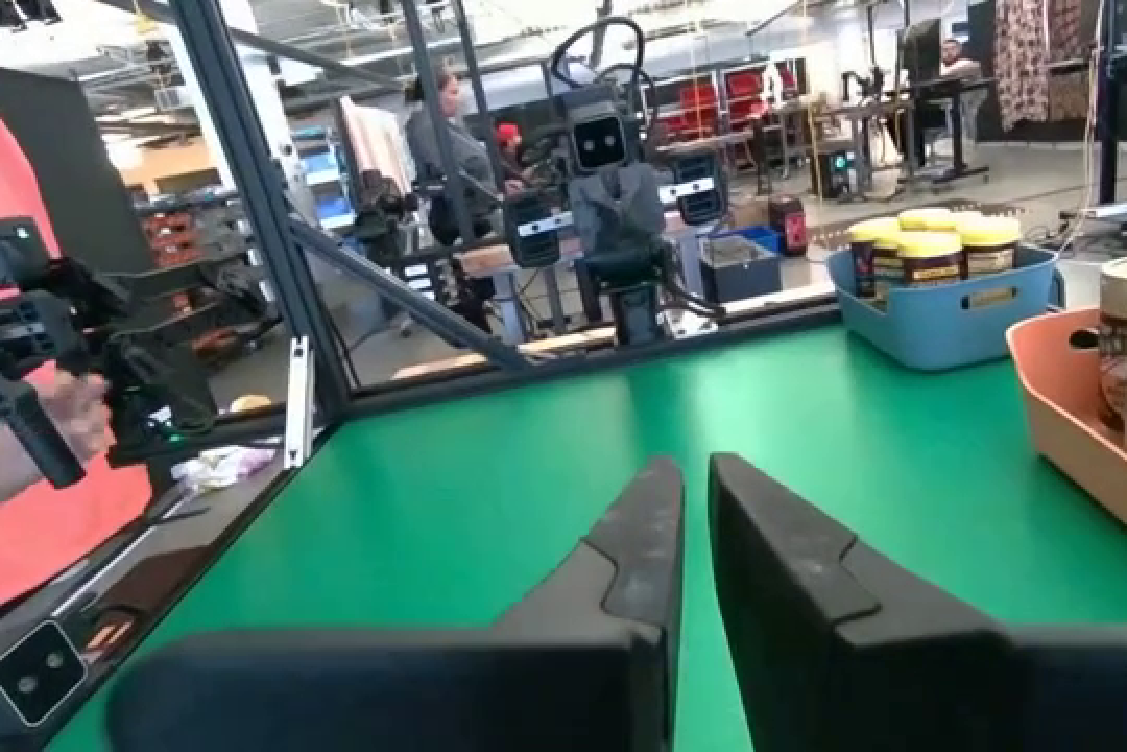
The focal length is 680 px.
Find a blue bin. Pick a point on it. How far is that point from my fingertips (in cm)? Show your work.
Where the fingertips would meet: at (686, 492), depth ≈ 10.9 cm
Blue bin: at (940, 333), depth ≈ 56.9 cm
Forward = object depth − fingertip depth = 56.9 − 10.9 = 46.0 cm
Right of the fingertips ≈ 25.9 cm
Down from the fingertips ≈ -5.6 cm
Straight-line distance = √(forward² + right² + down²) = √(46.0² + 25.9² + (-5.6)²) = 53.1 cm
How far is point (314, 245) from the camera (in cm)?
75.8
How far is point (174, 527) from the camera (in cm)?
58.0
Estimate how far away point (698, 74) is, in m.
4.110
